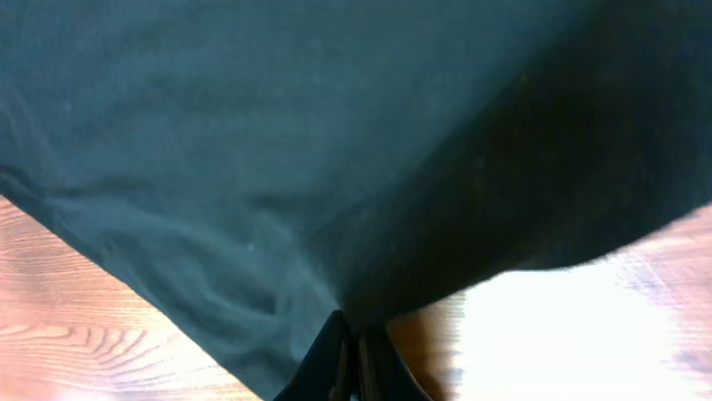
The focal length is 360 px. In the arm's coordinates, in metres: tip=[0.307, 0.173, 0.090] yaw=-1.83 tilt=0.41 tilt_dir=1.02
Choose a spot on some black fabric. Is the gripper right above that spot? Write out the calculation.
Black fabric: pixel (305, 157)
Going straight down, the gripper lands at: (429, 212)
Gap right in the image ≈ -0.071 m
Gap up in the image ≈ 0.023 m
Image right, in the arm's axes = (cos(yaw), sin(yaw)) = (cos(-1.83), sin(-1.83)) = (-0.256, -0.967)
Image up, in the arm's axes = (-sin(yaw), cos(yaw)) = (0.967, -0.256)
Move = gap right · image right + gap up · image up = -0.071 · (-0.256, -0.967) + 0.023 · (0.967, -0.256) = (0.040, 0.063) m
Goal = tip + move = (0.307, 0.173) + (0.040, 0.063) = (0.347, 0.236) m
Distance to move = √(0.040² + 0.063²) = 0.075 m
Lined up (within 0.02 m)? 0.075 ≥ 0.02, so no
